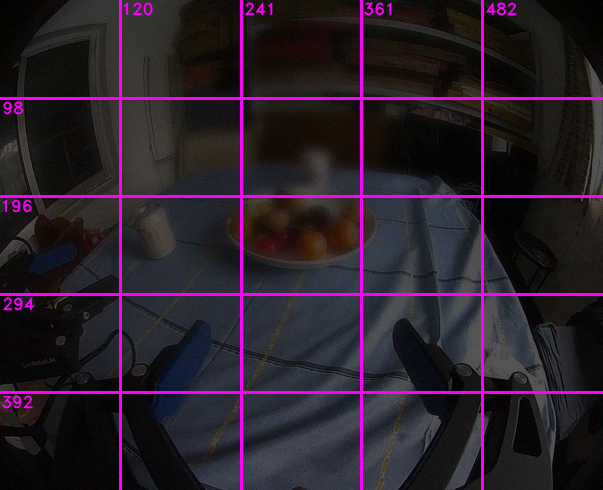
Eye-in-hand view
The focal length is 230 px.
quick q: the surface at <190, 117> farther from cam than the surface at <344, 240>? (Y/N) Y
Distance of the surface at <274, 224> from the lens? about 338 mm
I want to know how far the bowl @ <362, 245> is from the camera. about 321 mm
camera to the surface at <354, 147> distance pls about 1234 mm
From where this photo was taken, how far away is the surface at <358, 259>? about 354 mm
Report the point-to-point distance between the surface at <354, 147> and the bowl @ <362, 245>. about 1127 mm
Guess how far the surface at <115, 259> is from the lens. about 366 mm
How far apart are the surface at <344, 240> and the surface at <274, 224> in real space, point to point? about 104 mm
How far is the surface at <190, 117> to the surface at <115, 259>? about 1572 mm
